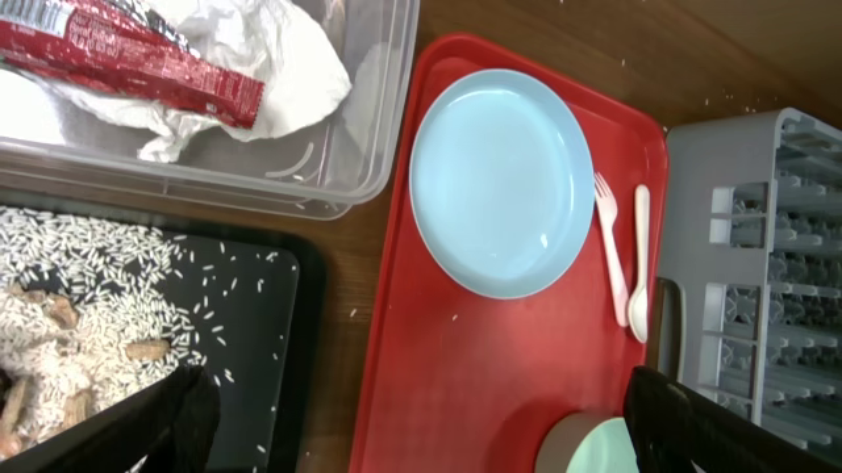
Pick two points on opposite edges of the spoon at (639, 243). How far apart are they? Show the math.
True size ≈ 15.6 cm
Edge pixels: (636, 339), (642, 184)
Size in pixels = √((642 - 636)² + (339 - 184)²) = 155 px
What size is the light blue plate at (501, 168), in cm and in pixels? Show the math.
True size ≈ 18.4 cm
Edge pixels: (501, 70), (501, 297)
Size in pixels = 297 - 70 = 227 px
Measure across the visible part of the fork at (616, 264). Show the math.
True size ≈ 15.1 cm
Edge pixels: (602, 177), (627, 326)
Size in pixels = √((627 - 602)² + (326 - 177)²) = 151 px
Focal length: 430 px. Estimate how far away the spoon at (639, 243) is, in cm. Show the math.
Distance from the camera = focal length × true size / size in pixels = 430 × 15.6 / 155 = 43.3 cm
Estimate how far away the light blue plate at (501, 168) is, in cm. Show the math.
Distance from the camera = focal length × true size / size in pixels = 430 × 18.4 / 227 = 34.9 cm
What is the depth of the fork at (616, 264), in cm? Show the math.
Distance from the camera = focal length × true size / size in pixels = 430 × 15.1 / 151 = 43.0 cm
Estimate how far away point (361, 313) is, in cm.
31.4
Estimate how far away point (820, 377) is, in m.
0.474
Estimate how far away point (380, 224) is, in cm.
32.1
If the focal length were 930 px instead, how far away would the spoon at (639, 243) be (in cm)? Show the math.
Distance from the camera = focal length × true size / size in pixels = 930 × 15.6 / 155 = 93.6 cm
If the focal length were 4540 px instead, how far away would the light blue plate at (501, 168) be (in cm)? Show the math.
Distance from the camera = focal length × true size / size in pixels = 4540 × 18.4 / 227 = 368.0 cm
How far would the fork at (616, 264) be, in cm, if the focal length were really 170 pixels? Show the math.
Distance from the camera = focal length × true size / size in pixels = 170 × 15.1 / 151 = 17.0 cm
